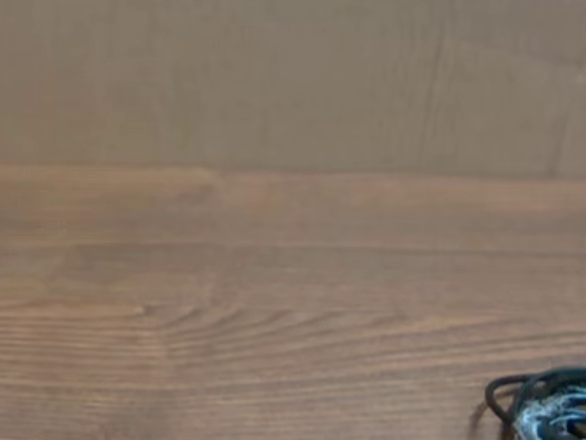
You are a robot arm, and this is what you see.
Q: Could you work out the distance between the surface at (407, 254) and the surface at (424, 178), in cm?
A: 16.6 centimeters
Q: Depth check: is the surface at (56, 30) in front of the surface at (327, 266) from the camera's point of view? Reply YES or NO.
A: NO
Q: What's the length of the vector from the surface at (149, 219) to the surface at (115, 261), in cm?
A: 7.5 centimeters
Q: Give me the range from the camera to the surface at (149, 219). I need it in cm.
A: 51.1 centimeters
